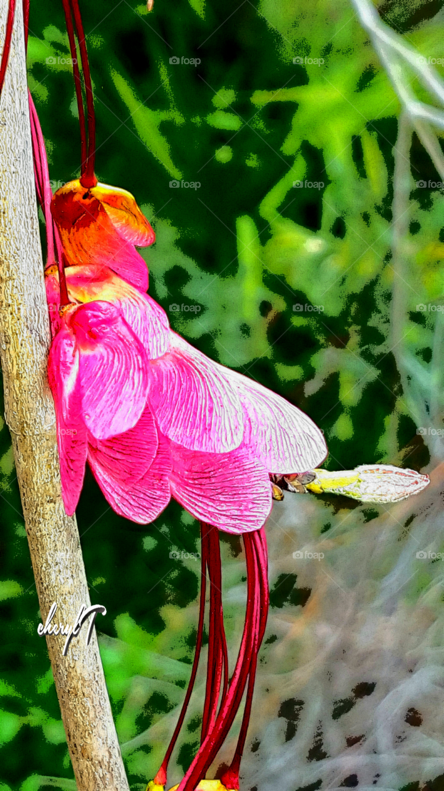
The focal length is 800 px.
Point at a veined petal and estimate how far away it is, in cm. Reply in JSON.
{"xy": [67, 415], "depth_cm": 10.2}
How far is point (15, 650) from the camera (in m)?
0.143
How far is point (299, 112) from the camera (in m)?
0.140
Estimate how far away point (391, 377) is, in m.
0.150
